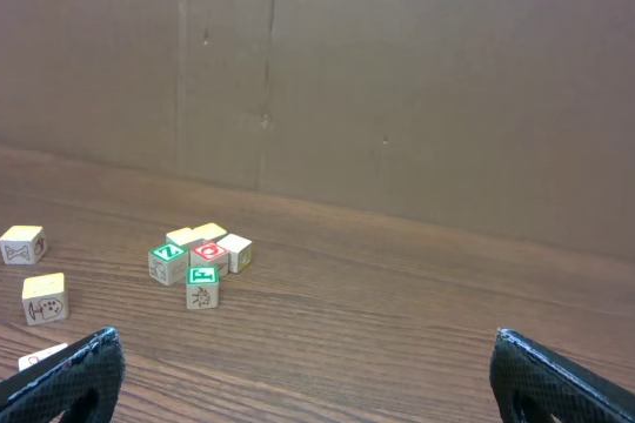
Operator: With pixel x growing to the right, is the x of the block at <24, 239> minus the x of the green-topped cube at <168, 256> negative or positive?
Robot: negative
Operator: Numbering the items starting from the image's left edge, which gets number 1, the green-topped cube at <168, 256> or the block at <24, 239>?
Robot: the block
